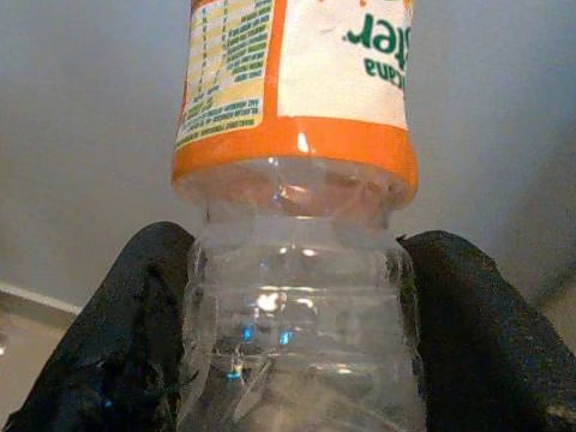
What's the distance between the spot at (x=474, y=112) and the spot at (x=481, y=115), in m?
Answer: My estimate is 0.006 meters.
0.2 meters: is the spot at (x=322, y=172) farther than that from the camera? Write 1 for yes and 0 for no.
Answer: 0
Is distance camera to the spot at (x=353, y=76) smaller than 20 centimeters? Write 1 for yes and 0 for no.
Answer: 1
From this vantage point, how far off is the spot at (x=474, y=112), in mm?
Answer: Its depth is about 331 millimeters.
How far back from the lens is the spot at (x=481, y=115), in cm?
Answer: The depth is 33.2 centimeters.
